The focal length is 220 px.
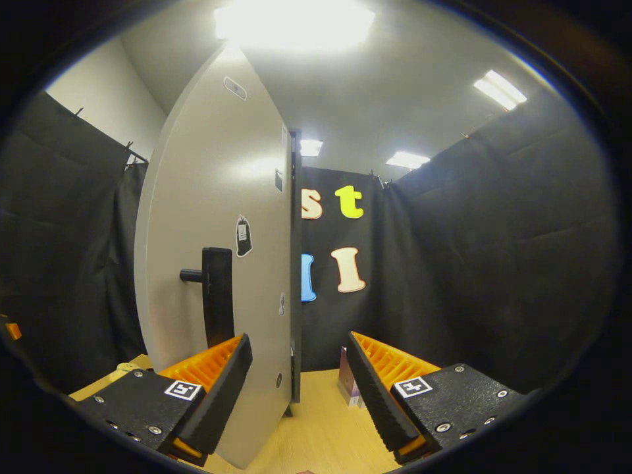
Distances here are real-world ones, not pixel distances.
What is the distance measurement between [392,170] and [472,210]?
1.009m

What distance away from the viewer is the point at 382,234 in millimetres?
440

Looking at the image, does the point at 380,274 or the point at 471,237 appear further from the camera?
the point at 380,274

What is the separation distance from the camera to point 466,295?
241 mm

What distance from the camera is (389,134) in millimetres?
847

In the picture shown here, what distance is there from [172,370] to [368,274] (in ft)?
1.295

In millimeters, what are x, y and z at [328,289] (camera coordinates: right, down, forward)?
(24, 113, 392)

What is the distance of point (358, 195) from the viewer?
0.483 meters

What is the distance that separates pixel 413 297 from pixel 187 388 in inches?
14.85

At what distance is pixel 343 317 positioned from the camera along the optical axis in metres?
0.377

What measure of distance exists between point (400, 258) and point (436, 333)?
179 mm

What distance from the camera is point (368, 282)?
40.9 cm

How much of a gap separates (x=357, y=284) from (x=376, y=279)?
0.042 meters

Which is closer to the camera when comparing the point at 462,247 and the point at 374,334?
the point at 462,247

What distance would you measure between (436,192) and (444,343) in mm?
287

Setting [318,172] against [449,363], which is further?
[318,172]

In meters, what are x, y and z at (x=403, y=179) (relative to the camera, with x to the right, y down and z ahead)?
(0.191, -0.141, 0.417)

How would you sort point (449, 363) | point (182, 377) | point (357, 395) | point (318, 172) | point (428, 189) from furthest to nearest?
point (318, 172) → point (428, 189) → point (449, 363) → point (357, 395) → point (182, 377)

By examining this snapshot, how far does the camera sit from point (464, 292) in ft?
0.806

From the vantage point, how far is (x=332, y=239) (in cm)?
43.1

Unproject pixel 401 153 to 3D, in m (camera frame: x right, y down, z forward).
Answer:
(0.463, -0.505, 0.981)

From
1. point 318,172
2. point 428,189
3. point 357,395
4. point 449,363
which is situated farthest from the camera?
point 318,172

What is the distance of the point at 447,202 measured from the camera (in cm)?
29.3
